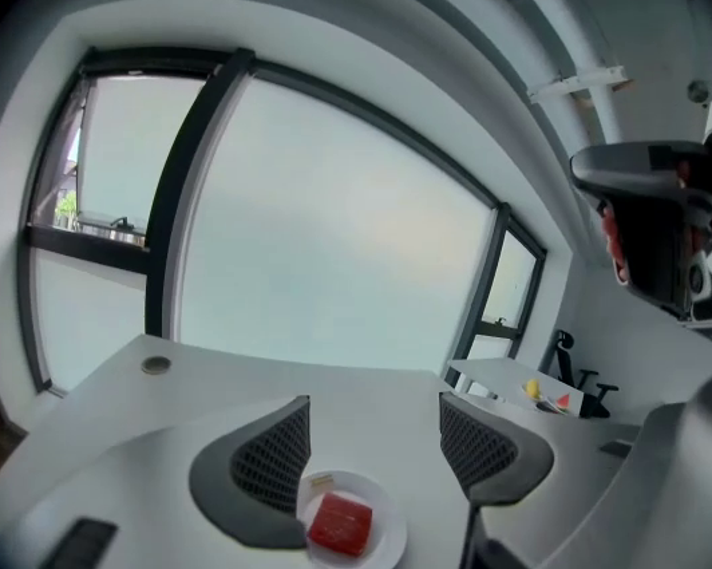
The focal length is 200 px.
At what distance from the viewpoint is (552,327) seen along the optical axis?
1.27m

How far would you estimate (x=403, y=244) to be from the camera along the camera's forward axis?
3.256 feet

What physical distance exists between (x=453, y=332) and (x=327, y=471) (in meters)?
1.25

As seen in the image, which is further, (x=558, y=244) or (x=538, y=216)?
(x=558, y=244)

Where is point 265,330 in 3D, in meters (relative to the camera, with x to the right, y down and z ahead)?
(-0.389, 0.191, 0.824)

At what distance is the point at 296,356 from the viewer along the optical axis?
893mm

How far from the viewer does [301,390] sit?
43.4 cm

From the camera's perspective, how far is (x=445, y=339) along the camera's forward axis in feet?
4.09

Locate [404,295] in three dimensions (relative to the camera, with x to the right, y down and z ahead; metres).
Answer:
(0.260, 0.056, 1.053)

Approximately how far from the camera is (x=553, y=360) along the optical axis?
147.0 cm

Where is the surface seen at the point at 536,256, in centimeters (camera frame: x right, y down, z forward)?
(161.6, -28.1, 142.1)

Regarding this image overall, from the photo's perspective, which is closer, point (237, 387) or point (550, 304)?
point (237, 387)

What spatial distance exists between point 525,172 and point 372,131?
2.616 feet

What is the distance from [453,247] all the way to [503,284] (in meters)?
0.64

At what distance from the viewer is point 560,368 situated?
1.38 m

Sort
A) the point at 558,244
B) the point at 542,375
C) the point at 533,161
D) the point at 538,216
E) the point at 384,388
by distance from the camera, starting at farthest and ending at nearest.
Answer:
the point at 558,244, the point at 538,216, the point at 542,375, the point at 533,161, the point at 384,388

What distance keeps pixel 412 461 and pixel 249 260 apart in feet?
2.69

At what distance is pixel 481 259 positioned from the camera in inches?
47.77

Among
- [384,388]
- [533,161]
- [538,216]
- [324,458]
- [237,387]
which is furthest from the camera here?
[538,216]

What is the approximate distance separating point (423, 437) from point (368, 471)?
16.1 cm

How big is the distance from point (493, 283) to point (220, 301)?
1617 mm

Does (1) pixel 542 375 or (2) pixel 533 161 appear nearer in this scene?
(2) pixel 533 161

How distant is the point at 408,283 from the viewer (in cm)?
104.9
